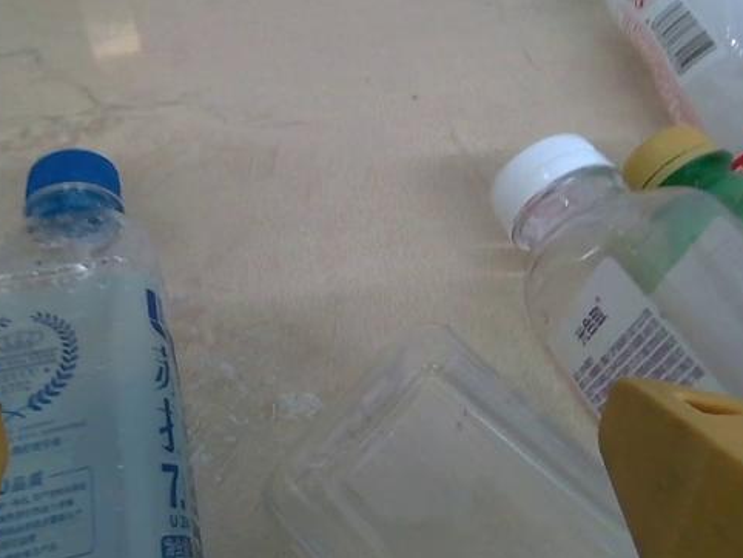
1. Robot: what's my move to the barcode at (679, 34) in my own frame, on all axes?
right: 0.169 m, up: 0.018 m, forward: 0.199 m
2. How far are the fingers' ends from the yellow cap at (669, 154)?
0.183 m
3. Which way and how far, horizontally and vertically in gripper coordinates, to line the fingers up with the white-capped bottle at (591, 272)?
right: 0.084 m, down: 0.023 m
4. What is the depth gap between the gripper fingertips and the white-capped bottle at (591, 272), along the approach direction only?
0.074 m
